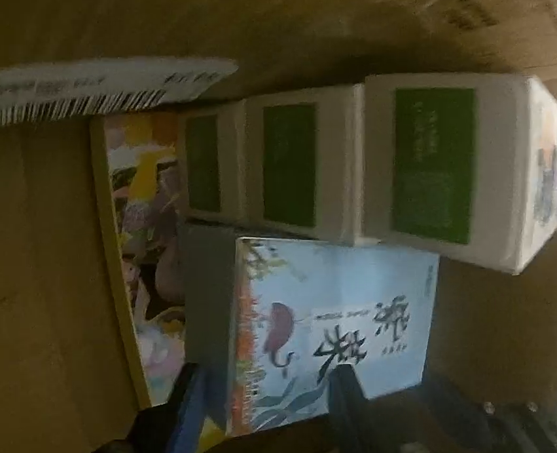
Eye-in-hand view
1. Tell me if point (232, 404) is nearer to the camera than 20cm. Answer yes or no.
yes
2. Tell me how far into the scene point (50, 328) sits, measured from the camera. Tell me briefly.
Looks like 16.8cm.
3. Estimate the camera's range to point (84, 440). Tell me briefly.
Depth: 18.1cm.
4. Between point (95, 379) and point (13, 386), which is nearer the lens? Tell me briefly.
Point (13, 386) is nearer.
5. Between point (95, 379) and point (13, 386), how far is it? Tell me briefly.
Close to 4.6cm.
6. whats closer to the camera point (354, 213) or point (64, 282)
Tell me briefly.
That's point (354, 213).
7. What is the Euclidean distance between point (84, 440) and point (50, 328)? Tell me briefly.
My estimate is 7.0cm.
